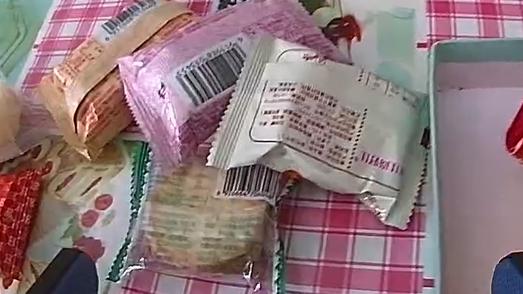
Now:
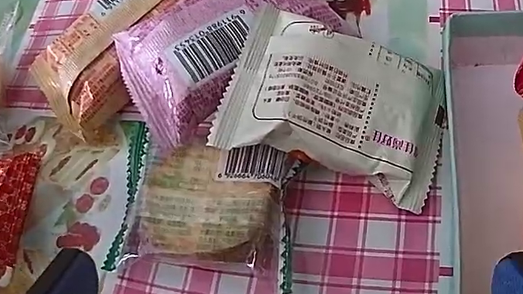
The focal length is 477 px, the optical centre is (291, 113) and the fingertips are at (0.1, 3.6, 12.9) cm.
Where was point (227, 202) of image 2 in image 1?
[225, 218]
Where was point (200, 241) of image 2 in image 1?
[200, 254]
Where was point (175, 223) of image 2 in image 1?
[176, 237]
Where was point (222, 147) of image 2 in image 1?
[220, 167]
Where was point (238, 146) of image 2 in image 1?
[236, 166]
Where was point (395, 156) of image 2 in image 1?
[382, 176]
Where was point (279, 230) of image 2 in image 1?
[274, 244]
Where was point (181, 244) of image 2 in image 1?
[182, 257]
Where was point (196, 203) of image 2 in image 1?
[197, 218]
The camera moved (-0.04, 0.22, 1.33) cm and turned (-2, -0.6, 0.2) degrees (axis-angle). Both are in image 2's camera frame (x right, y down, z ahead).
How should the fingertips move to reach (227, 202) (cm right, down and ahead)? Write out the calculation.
In image 1: (225, 218)
Lens distortion: small
Corrected for the turn = (225, 218) rotated by (2, 0.6, -0.2) degrees = (231, 201)
Parallax in x = 231 - 227 = 4 px, too small to triangulate
Depth: about 17.0 cm
Right of the camera = (x - centre x) * depth / focal length = (227 - 291) * 17.0 / 477 = -2.3 cm
Down from the camera = (y - centre y) * depth / focal length = (202 - 113) * 17.0 / 477 = 3.2 cm
From the fingertips = (right, down, depth) - fingertips = (-2.3, 3.2, 17.0) - (0.1, 3.6, 12.9) = (-2.4, -0.4, 4.1) cm
Between the fingers? no
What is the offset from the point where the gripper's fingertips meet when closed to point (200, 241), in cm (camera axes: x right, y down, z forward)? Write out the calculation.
In image 1: (200, 254)
Lens distortion: small
Corrected for the turn = (200, 254) rotated by (2, 0.6, -0.2) degrees = (206, 236)
Parallax in x = 206 - 200 = 6 px, too small to triangulate
Depth: about 16.1 cm
Right of the camera: about -3.2 cm
Down from the camera: about 4.5 cm
From the fingertips = (right, down, depth) - fingertips = (-3.2, 4.5, 16.1) - (0.1, 3.6, 12.9) = (-3.3, 0.9, 3.2) cm
Between the fingers? no
